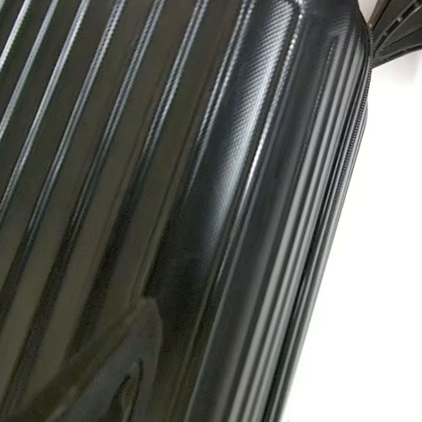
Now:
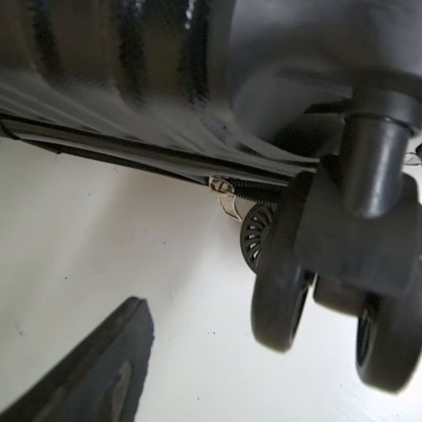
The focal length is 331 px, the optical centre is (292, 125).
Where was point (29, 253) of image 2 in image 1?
hidden
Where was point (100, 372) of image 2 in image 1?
on the gripper
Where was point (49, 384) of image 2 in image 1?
on the gripper
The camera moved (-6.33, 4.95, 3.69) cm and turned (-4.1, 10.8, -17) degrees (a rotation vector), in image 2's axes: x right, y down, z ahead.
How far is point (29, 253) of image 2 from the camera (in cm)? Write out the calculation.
Same point in image 1: hidden, so can't triangulate
Estimated depth: about 27.2 cm
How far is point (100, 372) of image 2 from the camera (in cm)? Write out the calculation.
Same point in image 1: it moves with the camera, so can't triangulate
Estimated depth: about 7.1 cm
